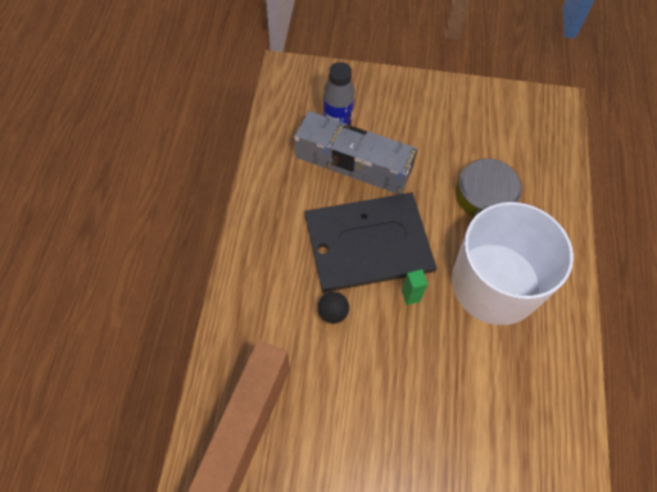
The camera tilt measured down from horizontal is 63 degrees.
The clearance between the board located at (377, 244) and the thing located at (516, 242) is 2 cm.
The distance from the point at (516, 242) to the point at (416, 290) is 16 cm.
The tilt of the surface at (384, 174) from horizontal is 89 degrees.
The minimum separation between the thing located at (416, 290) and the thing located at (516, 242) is 4 cm.
